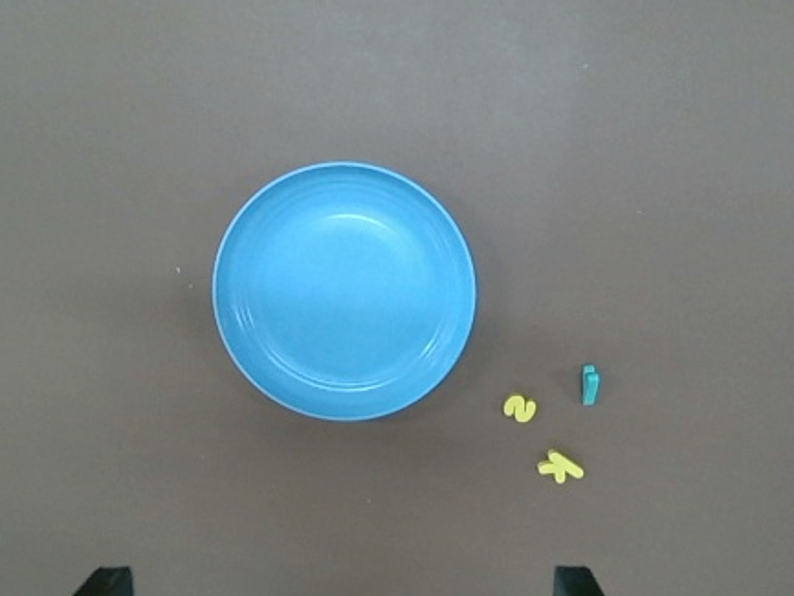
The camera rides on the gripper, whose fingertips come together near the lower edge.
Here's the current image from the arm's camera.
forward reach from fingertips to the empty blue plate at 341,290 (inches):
16
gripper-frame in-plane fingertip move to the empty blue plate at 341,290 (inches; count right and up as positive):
(-1, 2)
